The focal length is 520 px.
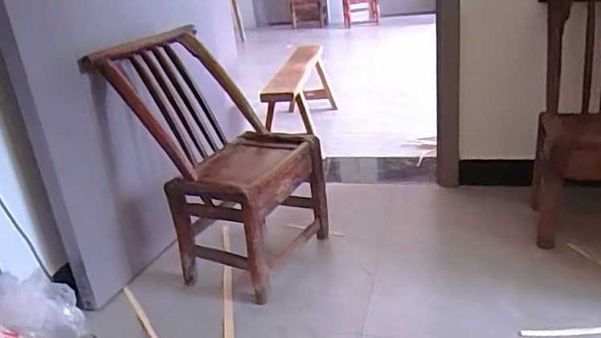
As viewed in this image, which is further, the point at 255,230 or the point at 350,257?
the point at 350,257

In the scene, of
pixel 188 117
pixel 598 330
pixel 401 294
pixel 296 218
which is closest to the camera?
pixel 598 330

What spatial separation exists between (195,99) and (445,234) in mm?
835

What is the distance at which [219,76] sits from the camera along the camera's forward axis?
1635 millimetres

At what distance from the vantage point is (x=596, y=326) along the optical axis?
1.11 m

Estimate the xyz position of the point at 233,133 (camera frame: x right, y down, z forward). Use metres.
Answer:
(-0.212, -0.110, 1.643)

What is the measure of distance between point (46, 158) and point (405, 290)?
91.3 cm

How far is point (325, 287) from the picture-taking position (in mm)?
1367

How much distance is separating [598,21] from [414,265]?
817 millimetres

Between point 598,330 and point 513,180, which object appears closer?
point 598,330

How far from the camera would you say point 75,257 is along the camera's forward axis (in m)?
1.33

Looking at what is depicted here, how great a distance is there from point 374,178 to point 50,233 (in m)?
1.35

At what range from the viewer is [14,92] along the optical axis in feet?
3.80

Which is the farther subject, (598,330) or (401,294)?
(401,294)

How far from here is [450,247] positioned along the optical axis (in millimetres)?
1472

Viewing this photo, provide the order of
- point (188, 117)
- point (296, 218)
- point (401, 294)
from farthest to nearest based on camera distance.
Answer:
point (296, 218) > point (188, 117) > point (401, 294)

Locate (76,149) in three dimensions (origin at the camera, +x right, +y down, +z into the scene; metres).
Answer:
(-0.628, -0.055, 1.461)

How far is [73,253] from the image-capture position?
132.5 centimetres

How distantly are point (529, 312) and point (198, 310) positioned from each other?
2.711 feet

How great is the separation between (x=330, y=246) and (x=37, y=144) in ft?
2.77

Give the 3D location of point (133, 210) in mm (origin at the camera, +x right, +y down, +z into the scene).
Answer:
(-471, 117, 1471)

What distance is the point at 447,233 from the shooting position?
5.127 ft

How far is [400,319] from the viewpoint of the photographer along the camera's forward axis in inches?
47.50
